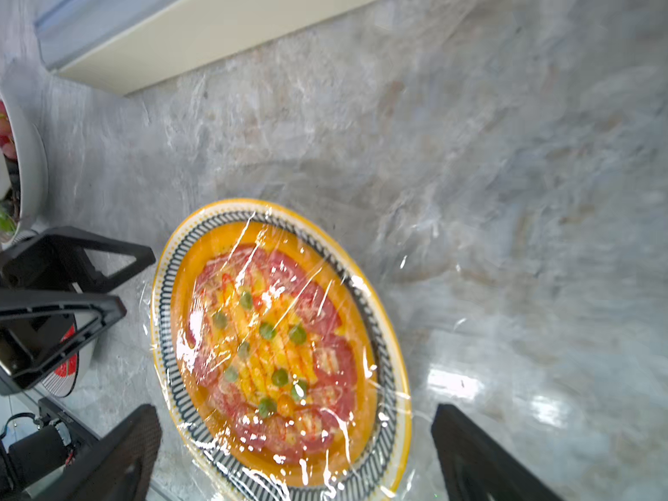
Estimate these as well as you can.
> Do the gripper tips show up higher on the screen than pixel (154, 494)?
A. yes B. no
A. yes
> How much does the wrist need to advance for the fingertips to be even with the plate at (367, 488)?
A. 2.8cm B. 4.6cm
A. 2.8cm
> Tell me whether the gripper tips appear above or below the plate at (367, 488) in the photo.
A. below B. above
B. above
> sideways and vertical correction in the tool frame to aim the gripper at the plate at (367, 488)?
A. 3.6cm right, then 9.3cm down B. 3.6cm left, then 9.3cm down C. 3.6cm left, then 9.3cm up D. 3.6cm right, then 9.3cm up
A. 3.6cm right, then 9.3cm down
